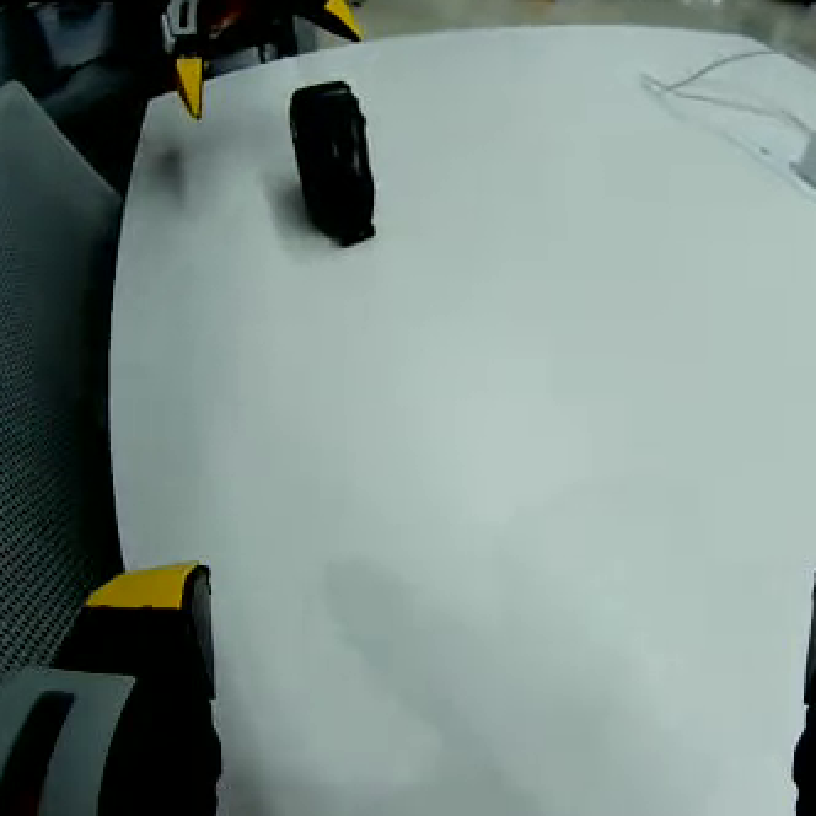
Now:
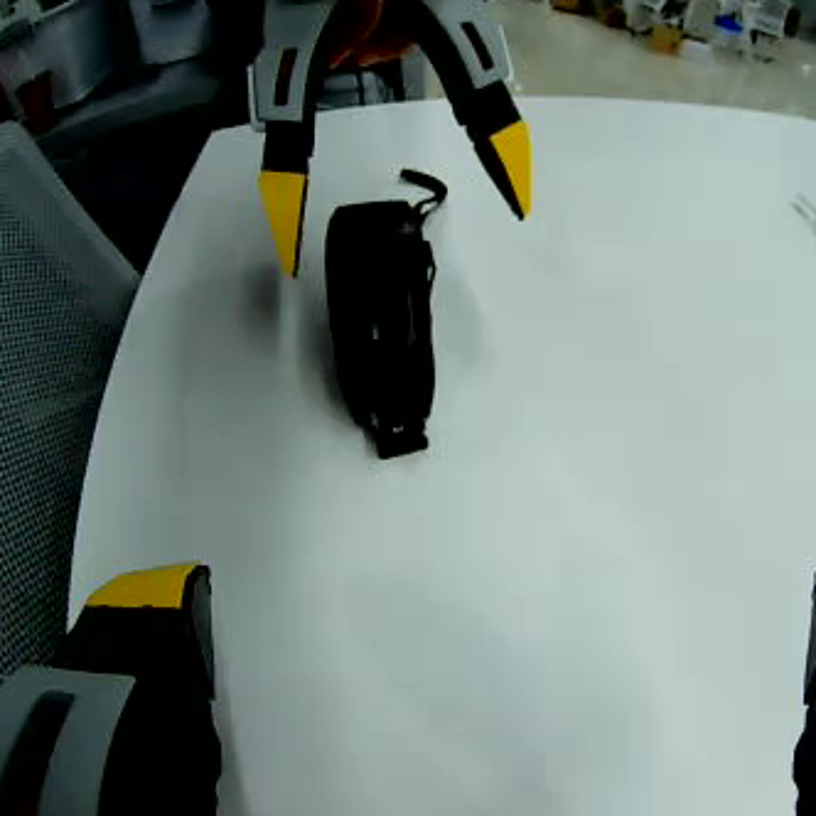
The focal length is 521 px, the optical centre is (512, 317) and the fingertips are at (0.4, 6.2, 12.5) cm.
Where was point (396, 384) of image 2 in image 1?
[348, 201]
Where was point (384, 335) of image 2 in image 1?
[340, 155]
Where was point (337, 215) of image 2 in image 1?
[295, 98]
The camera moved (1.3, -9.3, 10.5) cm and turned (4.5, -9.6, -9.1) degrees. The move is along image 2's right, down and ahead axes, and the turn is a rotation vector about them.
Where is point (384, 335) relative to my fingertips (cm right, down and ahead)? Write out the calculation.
Match in image 1: (340, 155)
Lens distortion: too large to triangulate
Depth ~ 21.7 cm
Right of the camera ~ -5.5 cm
Down from the camera ~ 0.8 cm
From the fingertips = (right, down, depth) - fingertips = (-5.5, 0.8, 21.7) - (0.4, 6.2, 12.5) = (-5.9, -5.4, 9.2) cm
Between the fingers? no
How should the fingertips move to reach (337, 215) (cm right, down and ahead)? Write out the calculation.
Match in image 1: (295, 98)
Lens distortion: too large to triangulate
Depth ~ 24.1 cm
Right of the camera ~ -8.5 cm
Down from the camera ~ -5.0 cm
From the fingertips = (right, down, depth) - fingertips = (-8.5, -5.0, 24.1) - (0.4, 6.2, 12.5) = (-8.9, -11.2, 11.6) cm
Between the fingers? no
